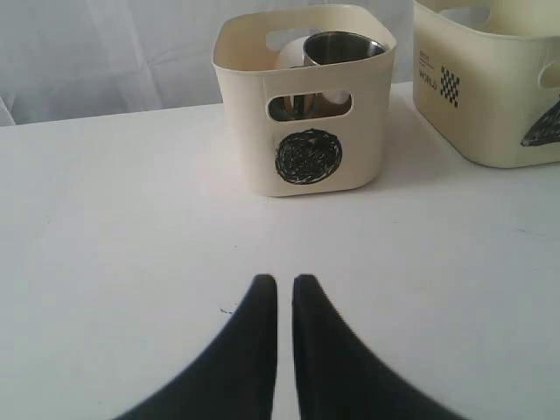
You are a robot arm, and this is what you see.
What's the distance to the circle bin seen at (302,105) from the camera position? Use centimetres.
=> It's roughly 43.7 cm from the lens.
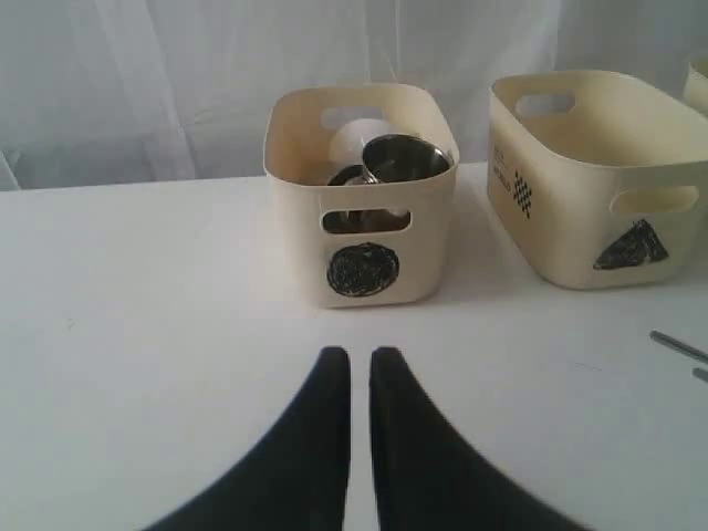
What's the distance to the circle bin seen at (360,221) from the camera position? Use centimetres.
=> It's roughly 48.2 cm from the lens.
